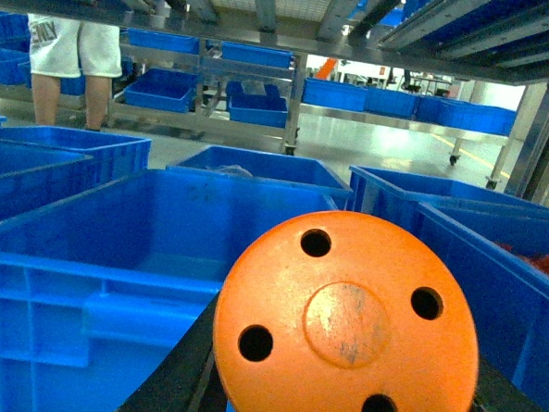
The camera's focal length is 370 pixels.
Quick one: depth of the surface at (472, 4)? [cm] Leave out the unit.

58.0

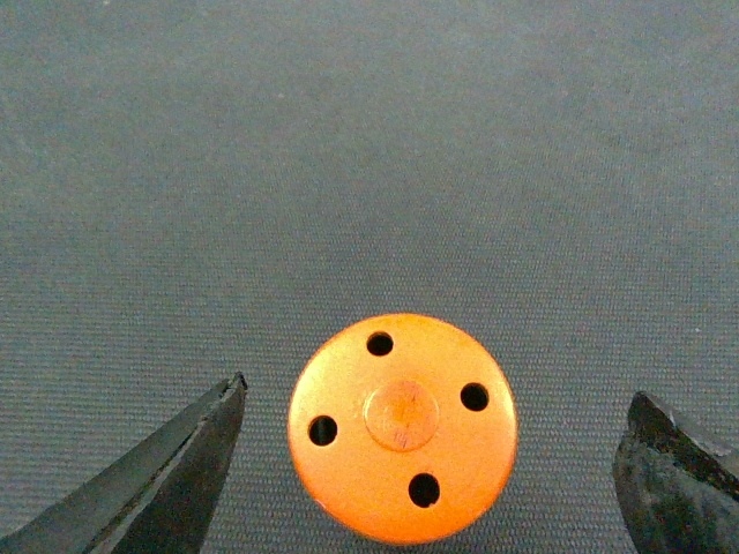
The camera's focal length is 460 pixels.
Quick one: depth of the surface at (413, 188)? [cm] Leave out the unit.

22.9

